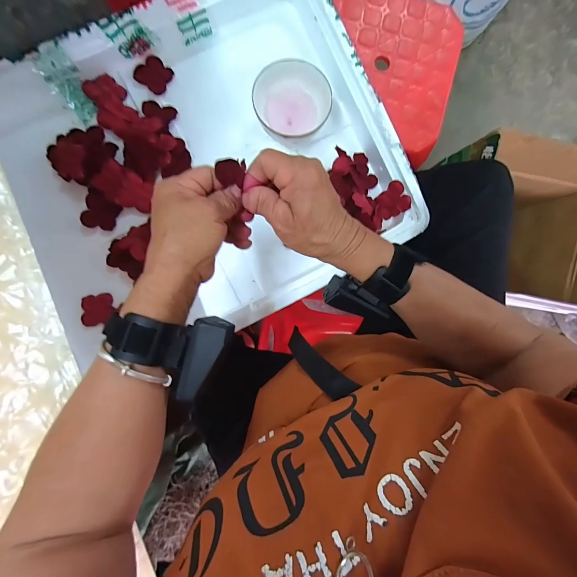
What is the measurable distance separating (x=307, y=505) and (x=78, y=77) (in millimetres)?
585

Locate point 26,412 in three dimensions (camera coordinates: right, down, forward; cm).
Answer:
(-22.5, 10.7, 24.8)

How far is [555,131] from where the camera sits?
3.252ft

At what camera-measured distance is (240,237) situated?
0.294 meters

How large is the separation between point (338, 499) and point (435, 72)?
0.670m

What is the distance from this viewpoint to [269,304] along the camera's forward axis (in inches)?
16.53

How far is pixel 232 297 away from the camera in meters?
0.462

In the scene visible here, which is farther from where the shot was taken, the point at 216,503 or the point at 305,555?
the point at 216,503

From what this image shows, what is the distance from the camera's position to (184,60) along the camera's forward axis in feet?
1.457

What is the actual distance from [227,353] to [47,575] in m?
0.344

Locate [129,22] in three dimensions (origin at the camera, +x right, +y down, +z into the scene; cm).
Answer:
(-21.7, -36.2, 39.4)

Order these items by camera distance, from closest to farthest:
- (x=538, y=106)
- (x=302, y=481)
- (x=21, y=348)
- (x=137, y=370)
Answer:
(x=302, y=481) < (x=137, y=370) < (x=21, y=348) < (x=538, y=106)

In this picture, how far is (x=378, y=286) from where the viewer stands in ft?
0.856

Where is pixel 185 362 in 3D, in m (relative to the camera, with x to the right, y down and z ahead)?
(-0.085, 0.061, 0.238)

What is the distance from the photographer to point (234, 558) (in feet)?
0.506

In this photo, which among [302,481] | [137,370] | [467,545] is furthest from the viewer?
[137,370]

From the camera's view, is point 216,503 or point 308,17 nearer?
point 216,503

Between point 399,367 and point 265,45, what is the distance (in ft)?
1.718

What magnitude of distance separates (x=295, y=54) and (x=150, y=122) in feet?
0.852

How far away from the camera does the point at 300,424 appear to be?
8.95 inches

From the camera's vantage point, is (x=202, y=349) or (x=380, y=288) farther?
(x=380, y=288)

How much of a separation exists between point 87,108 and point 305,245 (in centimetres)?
44.1

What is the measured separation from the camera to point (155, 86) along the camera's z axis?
0.436 meters
